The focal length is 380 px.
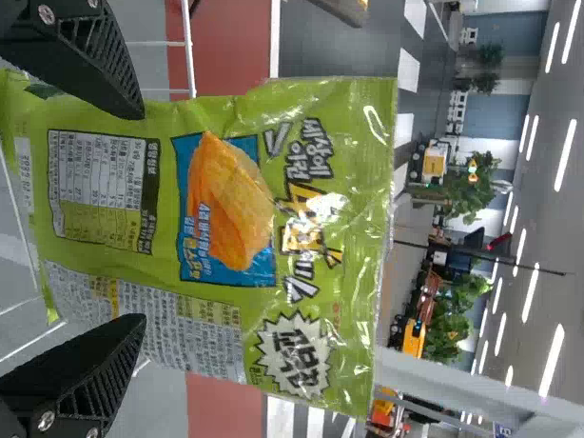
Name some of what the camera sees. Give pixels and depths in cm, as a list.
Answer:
- green bag (225, 199): 16.9 cm

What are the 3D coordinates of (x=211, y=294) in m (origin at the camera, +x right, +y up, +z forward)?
(-0.039, -0.037, 0.184)

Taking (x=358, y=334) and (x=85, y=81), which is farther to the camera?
(x=358, y=334)

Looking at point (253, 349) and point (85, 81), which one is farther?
point (253, 349)

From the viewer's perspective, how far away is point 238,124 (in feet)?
0.549

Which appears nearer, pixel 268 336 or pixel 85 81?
pixel 85 81

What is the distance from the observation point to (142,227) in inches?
7.31

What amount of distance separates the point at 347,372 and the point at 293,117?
127 millimetres

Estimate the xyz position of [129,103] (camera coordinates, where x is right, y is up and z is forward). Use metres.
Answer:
(-0.064, 0.046, 0.147)

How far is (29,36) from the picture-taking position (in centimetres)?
10.3

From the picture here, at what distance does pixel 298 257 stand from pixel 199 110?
3.19 inches

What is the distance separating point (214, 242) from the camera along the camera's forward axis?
6.96 inches

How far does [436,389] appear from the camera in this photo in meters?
0.208

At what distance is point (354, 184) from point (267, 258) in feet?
0.171

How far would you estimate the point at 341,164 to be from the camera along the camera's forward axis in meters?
0.162

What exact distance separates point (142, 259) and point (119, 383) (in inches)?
3.06

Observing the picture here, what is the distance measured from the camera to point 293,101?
0.529ft

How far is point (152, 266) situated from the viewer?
7.40 inches
